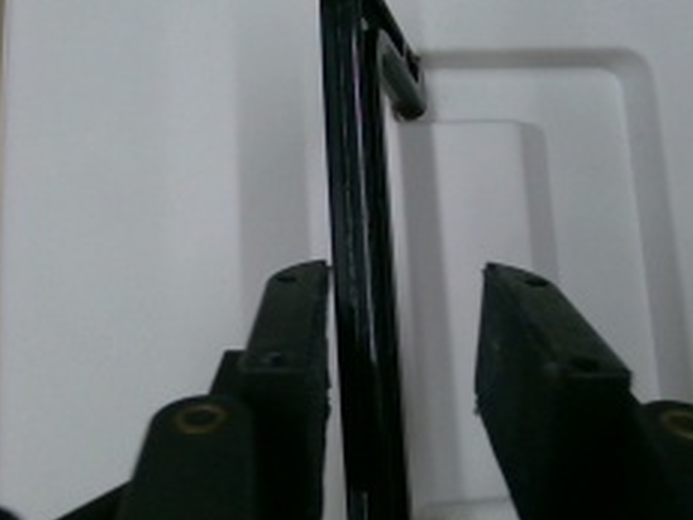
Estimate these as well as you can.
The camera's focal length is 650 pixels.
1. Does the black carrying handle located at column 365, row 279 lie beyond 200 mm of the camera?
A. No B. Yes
A
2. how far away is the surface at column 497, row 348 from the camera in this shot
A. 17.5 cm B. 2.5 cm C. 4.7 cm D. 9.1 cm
D
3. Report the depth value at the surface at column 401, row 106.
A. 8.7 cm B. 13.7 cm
B
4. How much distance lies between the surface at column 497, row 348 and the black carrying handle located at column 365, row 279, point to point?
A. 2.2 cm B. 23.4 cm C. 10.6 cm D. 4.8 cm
A
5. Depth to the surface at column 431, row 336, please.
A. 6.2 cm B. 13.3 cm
B
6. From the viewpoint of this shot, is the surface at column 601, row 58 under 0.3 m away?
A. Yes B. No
A
